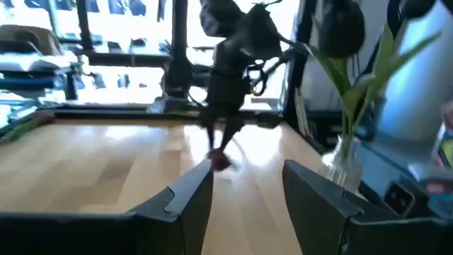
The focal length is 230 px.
The long leaf seen at <342, 83> - right of the hand or not?

Yes.

In the gripper's camera frame: up or down to point at the long leaf seen at <342, 83>?

up

